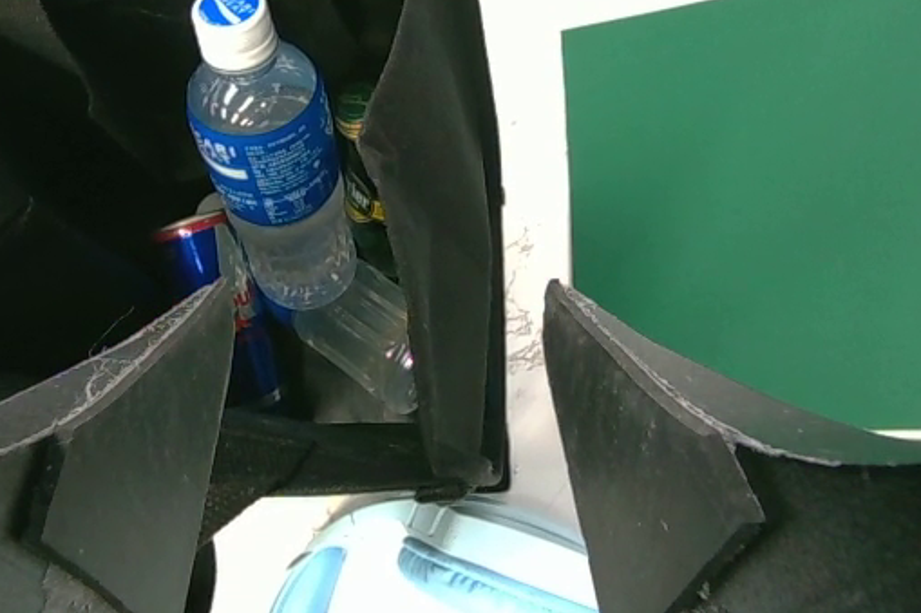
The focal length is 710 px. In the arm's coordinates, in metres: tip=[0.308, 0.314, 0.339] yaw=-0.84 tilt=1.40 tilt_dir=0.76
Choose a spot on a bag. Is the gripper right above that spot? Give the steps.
Bag: pixel (11, 293)
Spot straight below the gripper: (429, 389)
Offset right in the picture ≈ -0.182 m
Offset up in the picture ≈ 0.062 m
Picture right, in the arm's axes = (cos(yaw), sin(yaw)) = (cos(-0.84), sin(-0.84)) = (0.667, -0.745)
Picture up, in the arm's axes = (-sin(yaw), cos(yaw)) = (0.745, 0.667)
Move = offset right × picture right + offset up × picture up = -0.182 × (0.667, -0.745) + 0.062 × (0.745, 0.667) = (-0.075, 0.177) m
Target = tip + move = (0.308, 0.314) + (-0.075, 0.177) = (0.233, 0.491) m
Length of the move = √((-0.075)² + 0.177²) = 0.192 m
Lined up (within 0.02 m)? 0.192 ≥ 0.02, so no
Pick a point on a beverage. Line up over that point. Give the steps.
Beverage: pixel (257, 100)
Spot straight below the gripper: (429, 389)
Offset right in the picture ≈ -0.072 m
Offset up in the picture ≈ 0.133 m
Picture right, in the arm's axes = (cos(yaw), sin(yaw)) = (cos(-0.84), sin(-0.84)) = (0.667, -0.745)
Picture up, in the arm's axes = (-sin(yaw), cos(yaw)) = (0.745, 0.667)
Move = offset right × picture right + offset up × picture up = -0.072 × (0.667, -0.745) + 0.133 × (0.745, 0.667) = (0.051, 0.142) m
Target = tip + move = (0.308, 0.314) + (0.051, 0.142) = (0.359, 0.456) m
Length of the move = √(0.051² + 0.142²) = 0.151 m
Lined up before moving (within 0.02 m)? 0.151 ≥ 0.02, so no
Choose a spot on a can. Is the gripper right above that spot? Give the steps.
Can: pixel (201, 248)
Spot straight below the gripper: (429, 389)
Offset right in the picture ≈ -0.156 m
Offset up in the picture ≈ 0.137 m
Picture right, in the arm's axes = (cos(yaw), sin(yaw)) = (cos(-0.84), sin(-0.84)) = (0.667, -0.745)
Picture up, in the arm's axes = (-sin(yaw), cos(yaw)) = (0.745, 0.667)
Move = offset right × picture right + offset up × picture up = -0.156 × (0.667, -0.745) + 0.137 × (0.745, 0.667) = (-0.002, 0.208) m
Target = tip + move = (0.308, 0.314) + (-0.002, 0.208) = (0.306, 0.522) m
Length of the move = √((-0.002)² + 0.208²) = 0.208 m
Lined up (within 0.02 m)? 0.208 ≥ 0.02, so no
